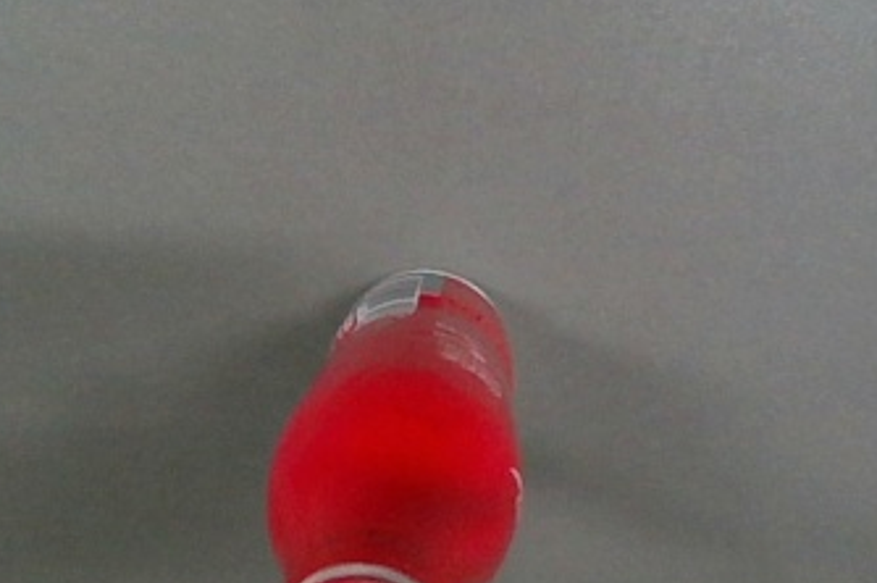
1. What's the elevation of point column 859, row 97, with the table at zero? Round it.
0 cm
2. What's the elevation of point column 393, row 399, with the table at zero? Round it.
12 cm
